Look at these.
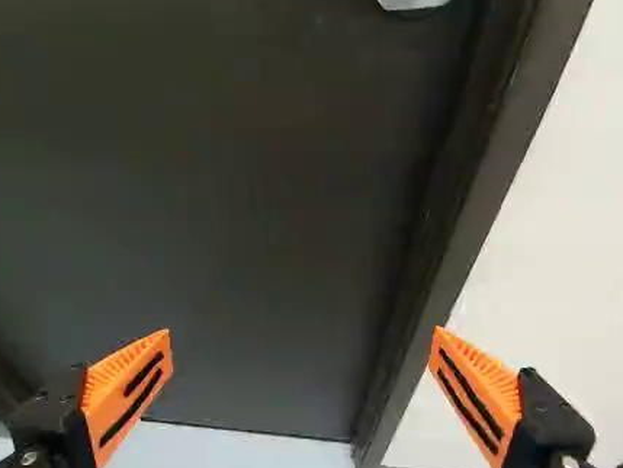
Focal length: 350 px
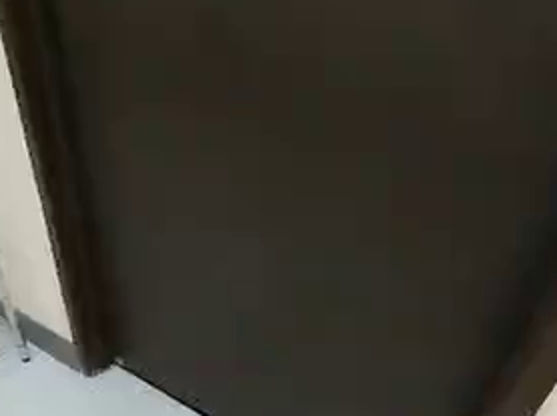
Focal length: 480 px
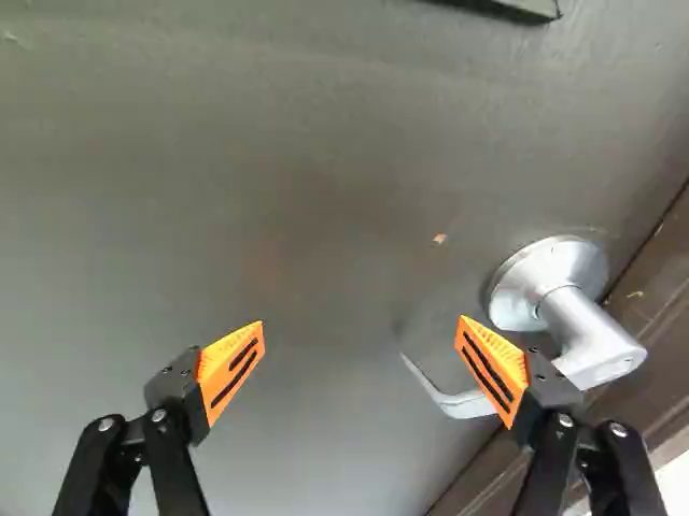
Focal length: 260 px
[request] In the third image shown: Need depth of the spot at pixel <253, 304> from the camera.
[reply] 17.9 centimetres.
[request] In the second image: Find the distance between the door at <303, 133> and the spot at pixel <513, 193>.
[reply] 27.5 centimetres.
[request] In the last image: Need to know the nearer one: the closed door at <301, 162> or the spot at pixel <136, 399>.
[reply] The closed door at <301, 162>.
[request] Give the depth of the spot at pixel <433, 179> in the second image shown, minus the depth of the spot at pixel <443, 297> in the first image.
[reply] 22.2 centimetres.
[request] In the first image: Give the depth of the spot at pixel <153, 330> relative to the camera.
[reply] 63.9 centimetres.
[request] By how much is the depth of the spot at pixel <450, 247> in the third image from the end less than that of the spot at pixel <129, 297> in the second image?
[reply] 69.7 centimetres.
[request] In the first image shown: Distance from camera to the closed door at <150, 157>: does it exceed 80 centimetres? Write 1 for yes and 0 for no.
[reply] 0
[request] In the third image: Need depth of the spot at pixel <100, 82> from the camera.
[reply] 11.2 centimetres.
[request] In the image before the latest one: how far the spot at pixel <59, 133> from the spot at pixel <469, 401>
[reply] 88.4 centimetres.
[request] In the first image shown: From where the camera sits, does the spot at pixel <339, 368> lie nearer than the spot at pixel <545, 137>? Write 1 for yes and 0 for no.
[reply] 0
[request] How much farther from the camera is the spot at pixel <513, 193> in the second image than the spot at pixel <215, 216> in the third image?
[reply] 46.5 centimetres.
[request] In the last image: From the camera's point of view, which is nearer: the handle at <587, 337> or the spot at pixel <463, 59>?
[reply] The spot at pixel <463, 59>.
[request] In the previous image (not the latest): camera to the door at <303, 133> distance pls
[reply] 71.9 centimetres.
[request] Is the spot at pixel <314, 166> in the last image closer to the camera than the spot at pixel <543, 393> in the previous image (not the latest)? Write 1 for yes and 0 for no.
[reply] 1
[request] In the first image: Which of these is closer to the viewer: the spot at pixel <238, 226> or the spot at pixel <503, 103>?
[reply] The spot at pixel <503, 103>.
